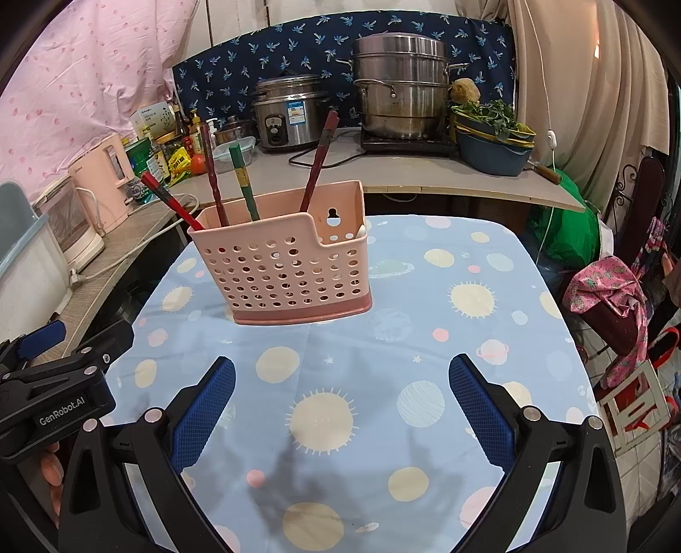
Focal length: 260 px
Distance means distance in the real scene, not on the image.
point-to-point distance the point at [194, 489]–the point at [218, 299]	273 mm
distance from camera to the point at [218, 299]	371 mm
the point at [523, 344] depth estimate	258 mm
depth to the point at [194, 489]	175 mm
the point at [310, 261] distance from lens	266 mm
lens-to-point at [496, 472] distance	165 mm
